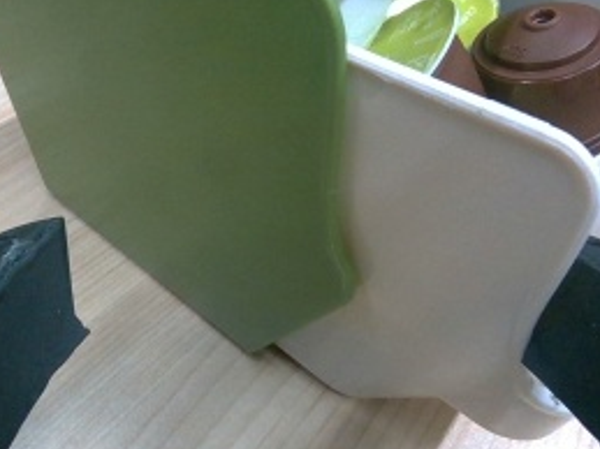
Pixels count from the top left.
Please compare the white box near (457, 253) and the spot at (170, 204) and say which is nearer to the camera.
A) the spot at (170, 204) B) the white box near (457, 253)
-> B) the white box near (457, 253)
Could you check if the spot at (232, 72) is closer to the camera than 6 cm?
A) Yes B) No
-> B) No
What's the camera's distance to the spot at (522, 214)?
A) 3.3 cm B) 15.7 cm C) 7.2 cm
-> C) 7.2 cm
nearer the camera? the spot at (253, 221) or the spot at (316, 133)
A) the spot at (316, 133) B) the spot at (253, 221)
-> A) the spot at (316, 133)
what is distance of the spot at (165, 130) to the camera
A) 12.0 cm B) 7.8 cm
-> A) 12.0 cm
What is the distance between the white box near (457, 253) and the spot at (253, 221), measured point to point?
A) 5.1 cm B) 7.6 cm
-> A) 5.1 cm
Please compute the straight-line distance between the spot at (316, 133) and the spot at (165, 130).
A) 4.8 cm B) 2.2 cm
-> A) 4.8 cm
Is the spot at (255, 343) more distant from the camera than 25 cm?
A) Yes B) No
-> B) No
